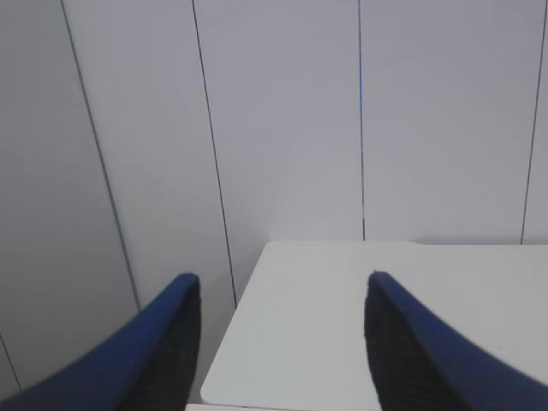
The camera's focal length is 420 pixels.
Input: The spot at pixel [217, 253] vs the spot at pixel [306, 98], which is nearer the lens?
Output: The spot at pixel [306, 98]
Input: Find the depth of the spot at pixel [325, 116].
Output: Approx. 106.4cm
Input: What's the straight distance from the spot at pixel [306, 98] over to the spot at pixel [152, 223]?
Output: Approx. 58.7cm
Input: Between the spot at pixel [152, 223] and the spot at pixel [428, 143], what's closest to the camera?
Output: The spot at pixel [428, 143]
Input: How far is the spot at pixel [303, 253] from me, looking through this camera?
Output: Approx. 114.5cm
Input: Please report the distance between the lens and the spot at pixel [496, 251].
Output: Approx. 106.8cm
Input: Could you work out the distance between the spot at pixel [496, 251] and the spot at pixel [303, 253]?
Output: Approx. 48.5cm
